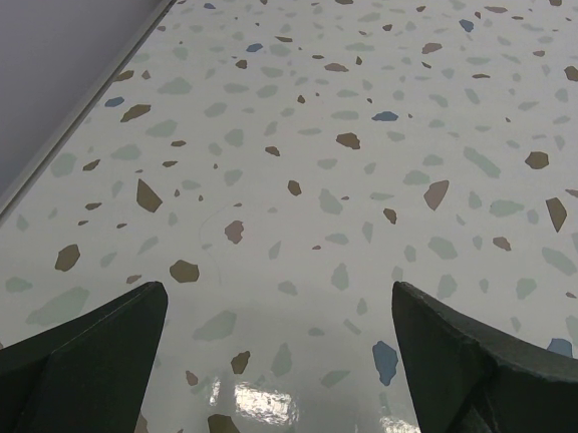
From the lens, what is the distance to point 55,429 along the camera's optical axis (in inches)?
3.16

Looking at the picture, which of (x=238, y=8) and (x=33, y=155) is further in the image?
(x=238, y=8)

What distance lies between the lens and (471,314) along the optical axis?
0.205 metres

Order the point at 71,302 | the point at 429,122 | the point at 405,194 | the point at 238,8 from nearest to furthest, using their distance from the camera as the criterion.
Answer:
the point at 71,302 → the point at 405,194 → the point at 429,122 → the point at 238,8

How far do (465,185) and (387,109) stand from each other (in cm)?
8.8

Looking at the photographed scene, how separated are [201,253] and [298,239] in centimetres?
5.9

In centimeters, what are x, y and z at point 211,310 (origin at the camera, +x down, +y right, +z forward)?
(5.2, -4.3, 21.5)

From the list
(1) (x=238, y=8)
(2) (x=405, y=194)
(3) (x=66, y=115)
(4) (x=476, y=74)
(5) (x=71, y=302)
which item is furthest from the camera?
(1) (x=238, y=8)

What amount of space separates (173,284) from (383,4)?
34.3 centimetres

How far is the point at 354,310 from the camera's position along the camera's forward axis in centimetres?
21.0

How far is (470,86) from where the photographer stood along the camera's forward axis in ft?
1.029

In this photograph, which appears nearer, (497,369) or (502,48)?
(497,369)

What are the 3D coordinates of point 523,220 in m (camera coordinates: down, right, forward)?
(0.002, 0.145, 0.237)

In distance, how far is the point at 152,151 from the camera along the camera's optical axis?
0.954ft

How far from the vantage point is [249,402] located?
0.186 metres

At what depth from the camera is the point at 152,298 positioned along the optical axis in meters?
0.134

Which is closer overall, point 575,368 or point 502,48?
point 575,368

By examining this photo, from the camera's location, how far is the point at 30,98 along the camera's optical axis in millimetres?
330

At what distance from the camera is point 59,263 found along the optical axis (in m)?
0.240

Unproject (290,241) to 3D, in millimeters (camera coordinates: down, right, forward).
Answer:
(15, 1, 239)

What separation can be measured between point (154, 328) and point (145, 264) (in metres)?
0.107

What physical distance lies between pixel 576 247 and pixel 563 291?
0.033m

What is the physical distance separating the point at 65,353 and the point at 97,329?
0.046 ft
